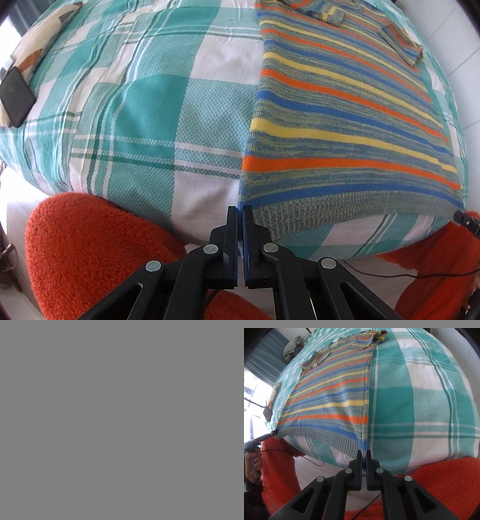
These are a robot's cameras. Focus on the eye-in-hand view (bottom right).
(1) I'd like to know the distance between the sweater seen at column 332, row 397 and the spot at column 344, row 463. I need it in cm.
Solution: approximately 16.0 cm
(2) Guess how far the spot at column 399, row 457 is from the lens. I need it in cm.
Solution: approximately 14.7 cm
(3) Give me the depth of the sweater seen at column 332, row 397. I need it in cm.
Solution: approximately 19.4 cm
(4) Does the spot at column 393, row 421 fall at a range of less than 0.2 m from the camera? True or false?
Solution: true
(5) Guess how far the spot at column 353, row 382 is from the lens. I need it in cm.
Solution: approximately 18.0 cm
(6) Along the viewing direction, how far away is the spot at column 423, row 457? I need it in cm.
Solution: approximately 12.4 cm
